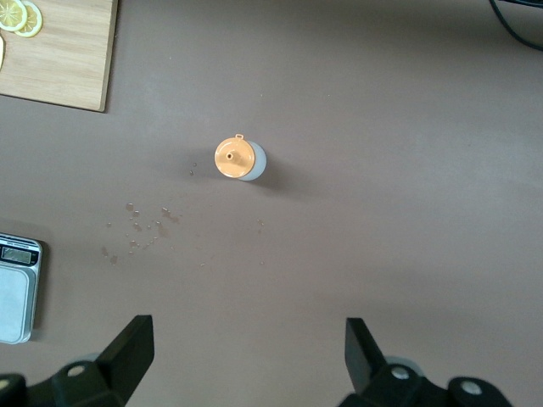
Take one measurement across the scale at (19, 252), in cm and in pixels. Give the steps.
Real span: about 19.5 cm
Edges: (21, 237), (21, 342)
Span in pixels = 342 - 237 = 105 px
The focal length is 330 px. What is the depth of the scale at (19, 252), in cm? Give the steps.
Depth = focal length * real span / span in pixels = 330 * 19.5 / 105 = 61.3 cm
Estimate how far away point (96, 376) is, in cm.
10.6
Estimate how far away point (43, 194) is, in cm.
61.4
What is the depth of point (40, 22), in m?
0.564
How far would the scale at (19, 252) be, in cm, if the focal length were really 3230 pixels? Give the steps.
Depth = focal length * real span / span in pixels = 3230 * 19.5 / 105 = 599.9 cm
